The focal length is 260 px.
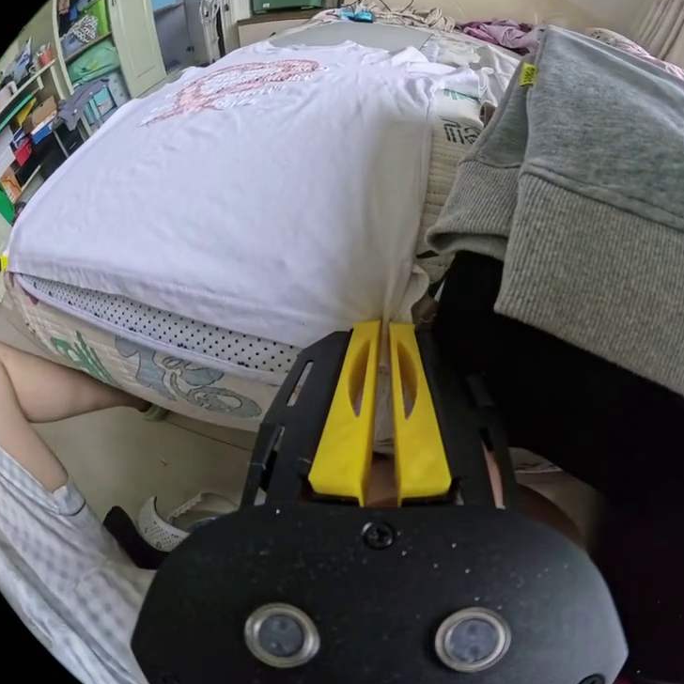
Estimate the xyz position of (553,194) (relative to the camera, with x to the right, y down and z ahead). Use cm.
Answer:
(9.4, -6.8, 8.3)

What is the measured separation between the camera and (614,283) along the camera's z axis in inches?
2.78

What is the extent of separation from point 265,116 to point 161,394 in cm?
37.1

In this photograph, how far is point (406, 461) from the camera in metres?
0.064

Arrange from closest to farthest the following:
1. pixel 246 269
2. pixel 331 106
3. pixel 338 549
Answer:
pixel 338 549 < pixel 246 269 < pixel 331 106

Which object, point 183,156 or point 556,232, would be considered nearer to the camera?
point 556,232

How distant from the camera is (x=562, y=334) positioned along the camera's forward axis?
3.44 inches

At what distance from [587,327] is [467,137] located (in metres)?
0.348

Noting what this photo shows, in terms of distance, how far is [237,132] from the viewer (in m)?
0.252

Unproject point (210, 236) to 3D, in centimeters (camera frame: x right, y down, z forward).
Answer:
(-10.6, -8.1, 18.9)

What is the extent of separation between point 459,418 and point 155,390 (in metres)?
0.343

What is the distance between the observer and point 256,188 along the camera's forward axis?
20.5 centimetres

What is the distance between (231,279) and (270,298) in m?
0.032

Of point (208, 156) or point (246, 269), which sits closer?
point (246, 269)

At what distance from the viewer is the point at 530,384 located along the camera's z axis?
109mm

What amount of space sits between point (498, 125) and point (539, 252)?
15.0 centimetres

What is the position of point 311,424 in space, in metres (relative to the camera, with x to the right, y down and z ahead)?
(-0.009, 0.024, 0.077)

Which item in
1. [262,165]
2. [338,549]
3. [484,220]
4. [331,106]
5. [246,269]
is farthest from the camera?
[331,106]

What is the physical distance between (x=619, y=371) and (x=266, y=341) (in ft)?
0.717

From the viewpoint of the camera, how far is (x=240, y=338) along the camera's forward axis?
20.0 cm

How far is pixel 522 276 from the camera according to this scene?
9.4cm

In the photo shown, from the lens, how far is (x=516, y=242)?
3.82 inches

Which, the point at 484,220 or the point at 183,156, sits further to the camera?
the point at 183,156
